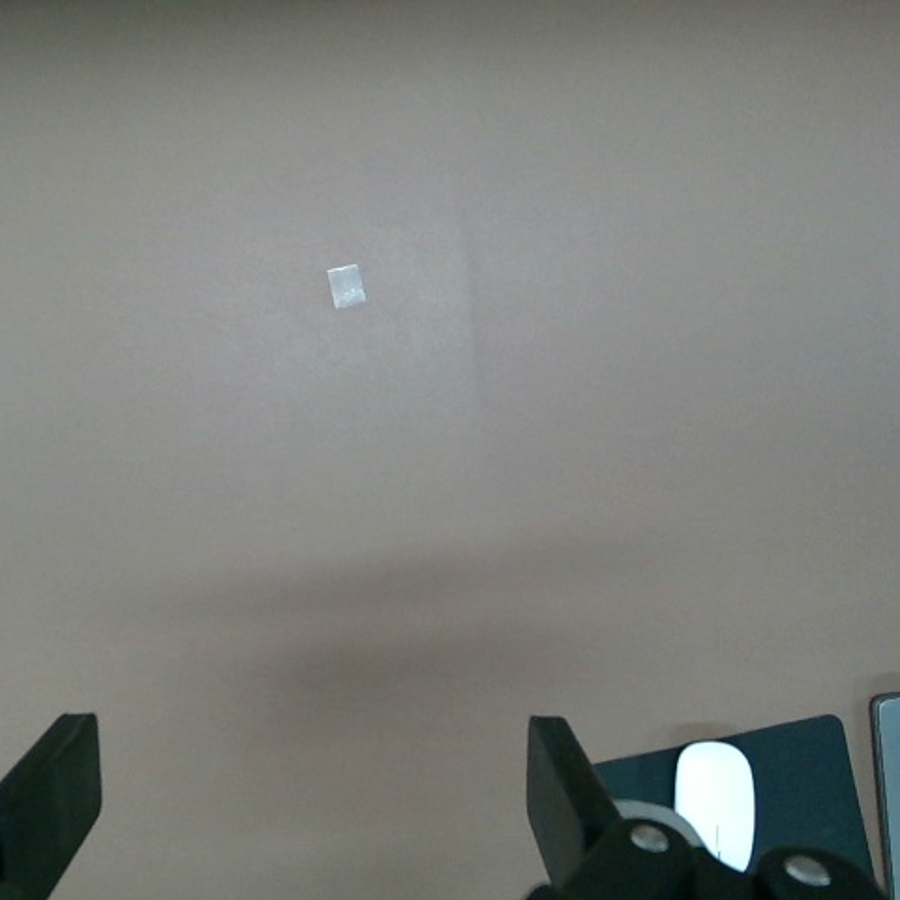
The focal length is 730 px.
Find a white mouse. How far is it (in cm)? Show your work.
Location: (715, 797)
Opposite edges: (674, 806), (754, 806)
Span in the image = 754 − 674 = 80 px
Physical span ≈ 6.0 cm
Distance = focal length × physical span ÷ span in the image = 730 × 6.0 ÷ 80 = 54.8 cm
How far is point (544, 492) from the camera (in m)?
0.556
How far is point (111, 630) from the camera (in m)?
0.577
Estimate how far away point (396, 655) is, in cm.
56.9
